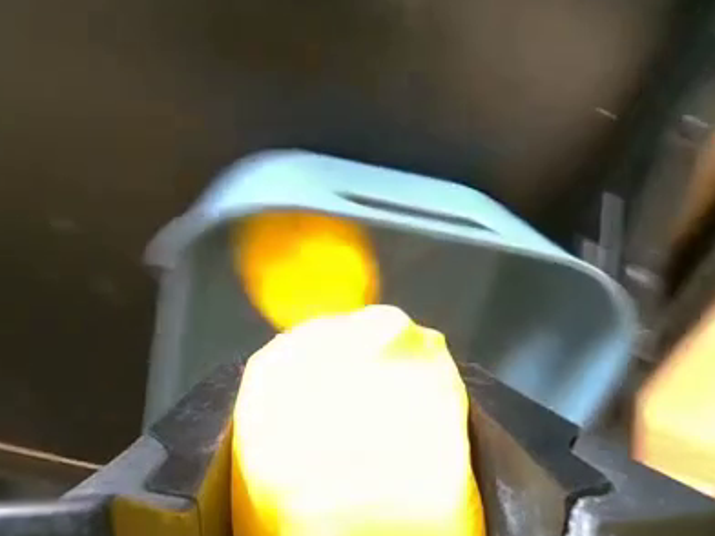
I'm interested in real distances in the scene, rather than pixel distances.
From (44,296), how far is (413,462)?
22.4cm

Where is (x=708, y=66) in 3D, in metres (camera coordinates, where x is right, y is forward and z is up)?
(0.116, 0.210, 0.067)

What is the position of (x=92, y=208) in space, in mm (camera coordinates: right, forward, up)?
(-107, 232, 24)

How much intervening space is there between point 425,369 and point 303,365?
1.8cm

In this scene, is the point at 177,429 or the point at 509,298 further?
the point at 509,298

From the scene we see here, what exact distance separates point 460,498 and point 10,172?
0.216 metres

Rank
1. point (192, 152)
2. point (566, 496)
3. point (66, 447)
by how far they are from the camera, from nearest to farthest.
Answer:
1. point (566, 496)
2. point (192, 152)
3. point (66, 447)

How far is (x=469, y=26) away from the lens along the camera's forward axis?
21.2cm

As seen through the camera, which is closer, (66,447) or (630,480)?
(630,480)

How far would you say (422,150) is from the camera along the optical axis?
233mm

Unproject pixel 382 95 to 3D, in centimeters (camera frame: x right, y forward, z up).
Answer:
(0.8, 22.1, 6.3)

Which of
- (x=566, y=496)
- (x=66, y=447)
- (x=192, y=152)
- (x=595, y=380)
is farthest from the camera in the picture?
(x=66, y=447)

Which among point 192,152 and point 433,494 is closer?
point 433,494

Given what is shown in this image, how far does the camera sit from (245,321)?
0.793 ft

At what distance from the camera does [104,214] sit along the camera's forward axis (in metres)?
0.233

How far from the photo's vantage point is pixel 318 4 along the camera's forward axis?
20.3cm

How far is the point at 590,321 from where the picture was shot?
203mm

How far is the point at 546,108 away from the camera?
0.229 meters

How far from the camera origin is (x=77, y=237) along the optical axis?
9.35 inches

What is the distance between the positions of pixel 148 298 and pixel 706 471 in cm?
33.5

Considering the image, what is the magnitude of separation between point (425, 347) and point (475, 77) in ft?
0.513

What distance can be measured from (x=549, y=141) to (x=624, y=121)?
1.08 inches

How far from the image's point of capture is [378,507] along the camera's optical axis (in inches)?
3.00
